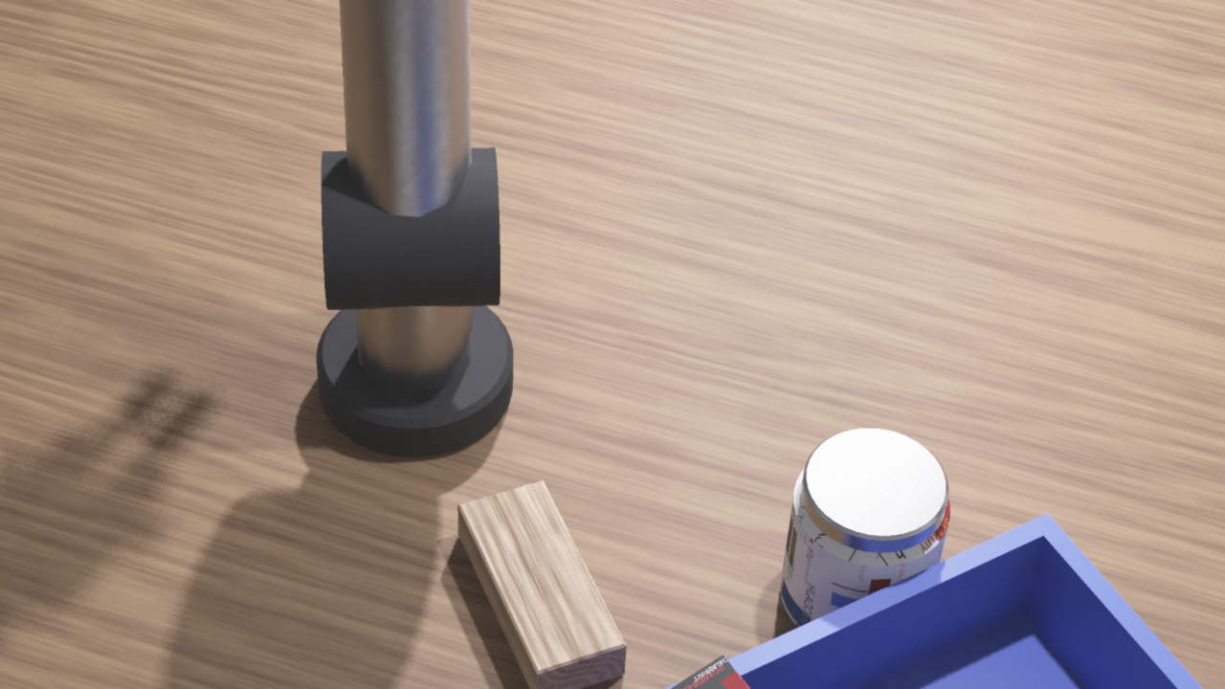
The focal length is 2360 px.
Operator: The point at (1057, 259) and the block @ (541, 589): which of them is farther from the lens?
Robot: My answer is the point at (1057, 259).
Operator: Am I right that the point at (316, 195) is closer to the camera than the jar @ (861, 521), or not? Yes or no?
Robot: No.
Operator: What distance is the point at (1061, 141) from the camera at?
Robot: That's 1.69 meters.
Operator: need distance the jar @ (861, 521) to the block @ (541, 589)
Robot: 0.19 meters
Operator: Report the point-to-point distance between the point at (913, 663) and the point at (331, 520).
Robot: 0.36 meters or so.
Operator: What's the range from the camera to the point at (162, 655)?
Robot: Maybe 1.36 meters.
Operator: depth of the point at (913, 663)
Robot: Its depth is about 1.37 meters.
